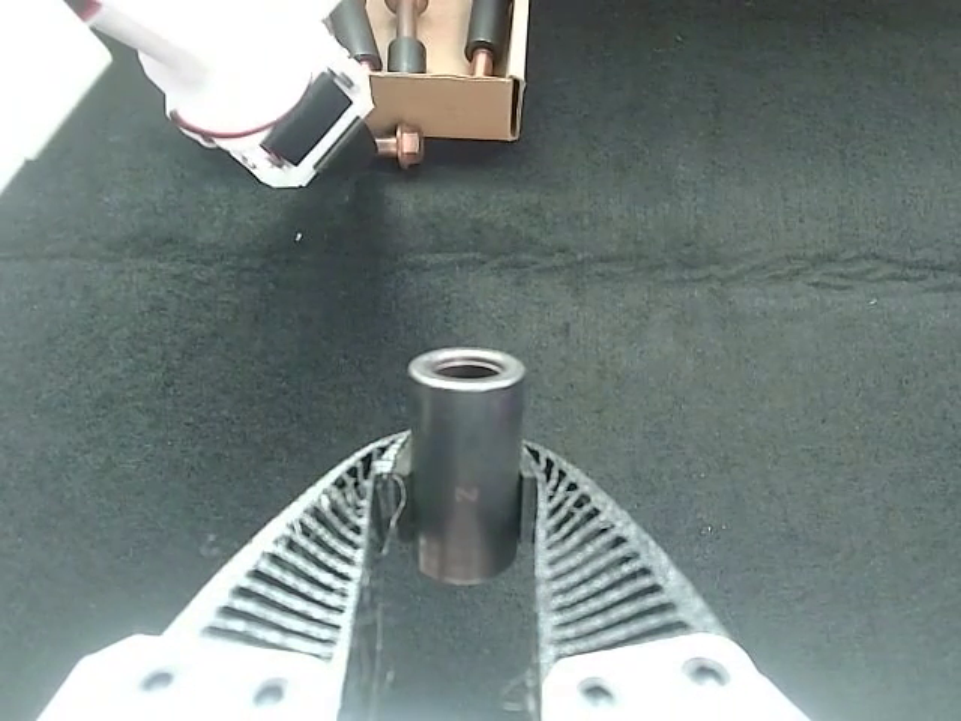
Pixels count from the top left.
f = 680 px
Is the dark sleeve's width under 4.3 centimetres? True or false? true
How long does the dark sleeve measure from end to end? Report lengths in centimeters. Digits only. 4.2
